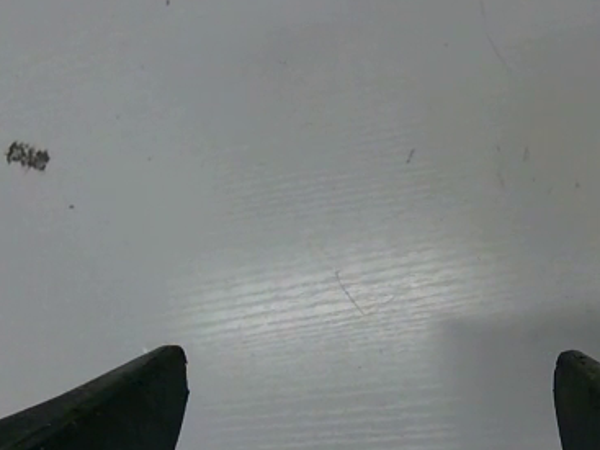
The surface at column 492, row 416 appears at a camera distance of 23.7 cm.
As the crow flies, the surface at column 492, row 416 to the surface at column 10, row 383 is 25.0 cm.
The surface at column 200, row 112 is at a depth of 30.9 cm.
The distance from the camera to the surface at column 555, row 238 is 23.3 cm.
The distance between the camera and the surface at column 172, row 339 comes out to 30.6 cm.
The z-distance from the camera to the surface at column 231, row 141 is 30.0 cm.
